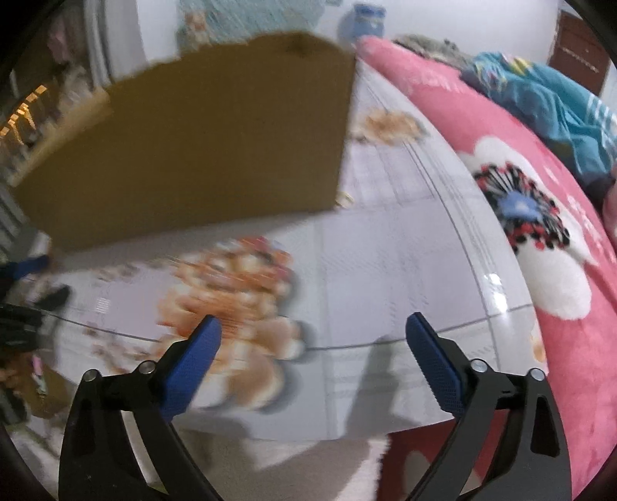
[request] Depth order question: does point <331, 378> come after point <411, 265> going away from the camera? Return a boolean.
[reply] False
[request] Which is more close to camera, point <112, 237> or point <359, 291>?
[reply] point <359, 291>
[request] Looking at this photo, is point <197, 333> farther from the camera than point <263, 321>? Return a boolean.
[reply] False
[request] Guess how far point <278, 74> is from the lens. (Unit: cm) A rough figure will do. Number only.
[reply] 9
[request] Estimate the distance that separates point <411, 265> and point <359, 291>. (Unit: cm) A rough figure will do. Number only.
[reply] 4
